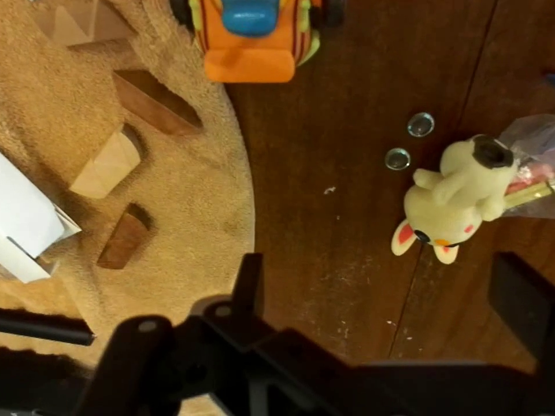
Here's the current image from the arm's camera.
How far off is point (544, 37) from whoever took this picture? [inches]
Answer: ~10.2 inches.
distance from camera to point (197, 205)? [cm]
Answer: ~36.2 centimeters.
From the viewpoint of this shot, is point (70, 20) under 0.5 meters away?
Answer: Yes.
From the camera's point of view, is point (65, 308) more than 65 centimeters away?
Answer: No.
